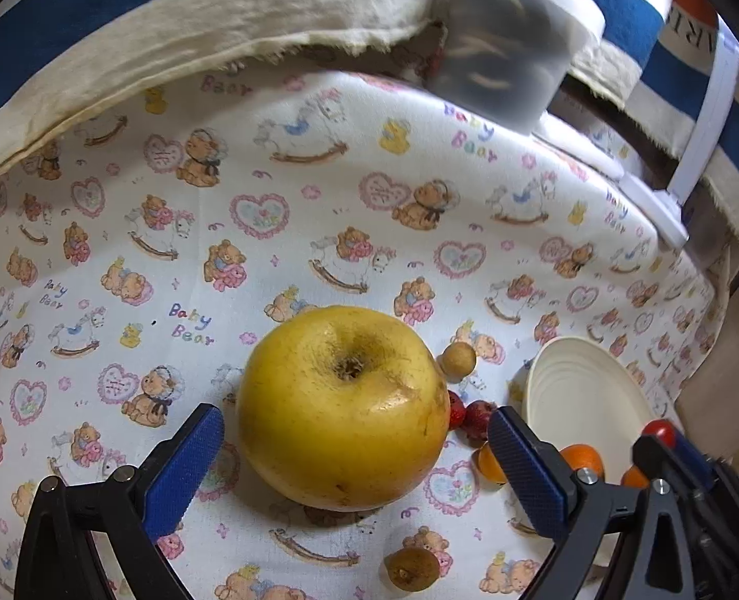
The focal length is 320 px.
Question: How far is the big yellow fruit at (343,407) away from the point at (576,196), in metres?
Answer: Somewhere around 0.191 m.

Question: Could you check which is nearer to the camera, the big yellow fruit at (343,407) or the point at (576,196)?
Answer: The closer one is the big yellow fruit at (343,407).

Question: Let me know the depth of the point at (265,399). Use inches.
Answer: Roughly 3.6 in.

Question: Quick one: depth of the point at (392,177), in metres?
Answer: 0.162 m or so.

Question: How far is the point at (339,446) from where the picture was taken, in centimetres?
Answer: I'd estimate 8.7 cm.

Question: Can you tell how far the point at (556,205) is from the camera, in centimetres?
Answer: Roughly 17.1 cm.

